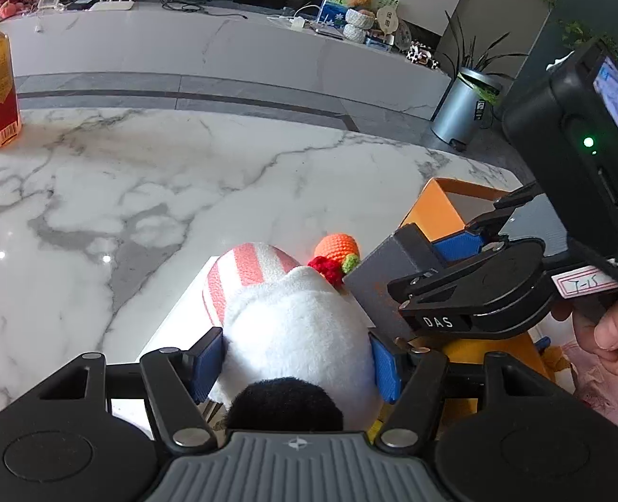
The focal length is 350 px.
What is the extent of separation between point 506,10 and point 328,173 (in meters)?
2.079

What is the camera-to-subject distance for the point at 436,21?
1.570 metres

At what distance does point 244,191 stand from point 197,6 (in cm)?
144.9

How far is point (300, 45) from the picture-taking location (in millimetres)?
1403

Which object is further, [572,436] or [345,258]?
[345,258]

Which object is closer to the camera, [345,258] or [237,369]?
[237,369]

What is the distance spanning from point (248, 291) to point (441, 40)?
2.113 m

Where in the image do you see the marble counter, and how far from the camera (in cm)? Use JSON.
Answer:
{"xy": [154, 198], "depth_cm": 32.6}

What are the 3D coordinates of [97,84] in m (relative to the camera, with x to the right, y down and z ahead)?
(-0.885, -0.703, 1.174)

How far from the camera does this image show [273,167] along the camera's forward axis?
1.363ft

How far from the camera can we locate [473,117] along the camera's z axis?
158.0 centimetres

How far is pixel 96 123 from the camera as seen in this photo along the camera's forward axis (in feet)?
1.245

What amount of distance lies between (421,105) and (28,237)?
1908 mm

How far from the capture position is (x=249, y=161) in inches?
16.19

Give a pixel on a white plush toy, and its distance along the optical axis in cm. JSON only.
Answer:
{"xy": [291, 326], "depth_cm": 12.3}

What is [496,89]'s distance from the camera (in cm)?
148.3

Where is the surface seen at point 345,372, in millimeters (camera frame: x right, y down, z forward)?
(13, 41, 115)

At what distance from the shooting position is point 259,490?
0.046 m

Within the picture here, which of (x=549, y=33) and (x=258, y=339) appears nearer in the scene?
(x=258, y=339)
